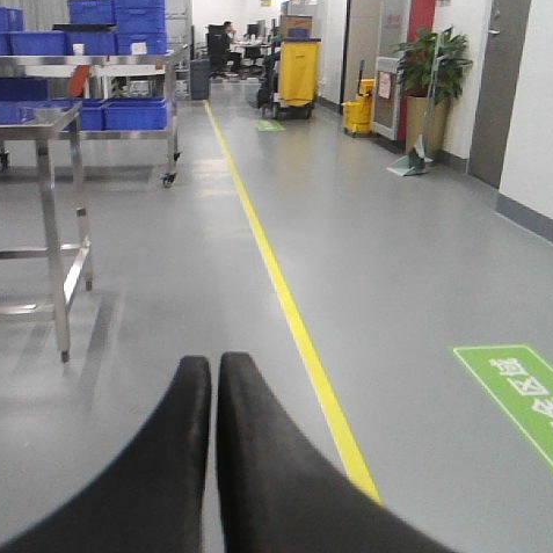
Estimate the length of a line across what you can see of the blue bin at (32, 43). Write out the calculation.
Real size ≈ 35.5 cm
Opposite edges: (12, 43), (65, 43)
Size in the image = 65 − 12 = 53 px
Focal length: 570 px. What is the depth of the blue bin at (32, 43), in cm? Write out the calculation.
Distance from the camera = focal length × real size / size in the image = 570 × 35.5 / 53 = 381.8 cm
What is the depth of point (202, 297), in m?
2.348
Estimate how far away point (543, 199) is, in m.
3.003
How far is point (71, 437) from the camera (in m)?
1.545
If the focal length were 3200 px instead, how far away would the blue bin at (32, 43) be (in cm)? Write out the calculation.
Distance from the camera = focal length × real size / size in the image = 3200 × 35.5 / 53 = 2143.4 cm
